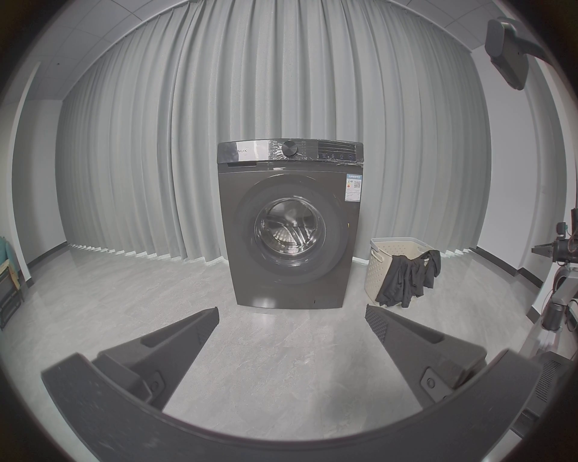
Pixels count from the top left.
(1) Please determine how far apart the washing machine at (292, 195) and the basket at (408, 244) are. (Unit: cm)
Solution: 88.9 cm
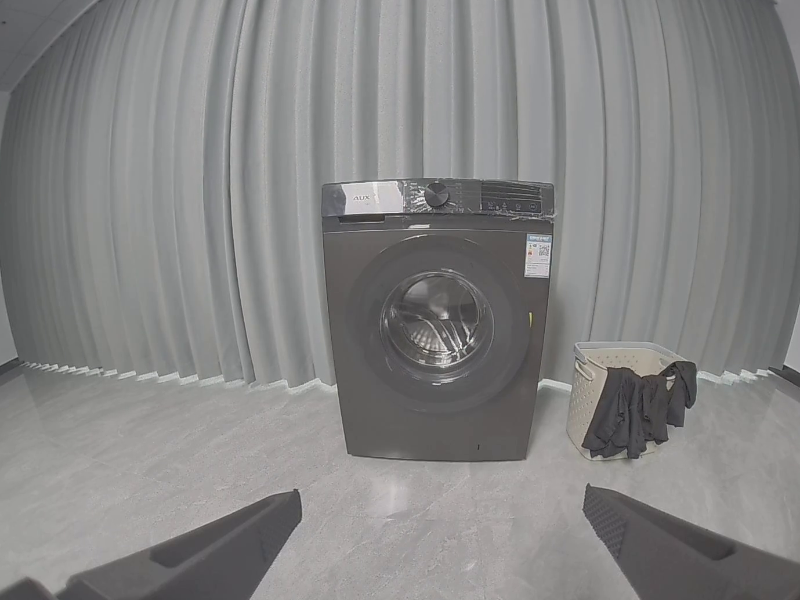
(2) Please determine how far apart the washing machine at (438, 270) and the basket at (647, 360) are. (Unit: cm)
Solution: 90.5 cm
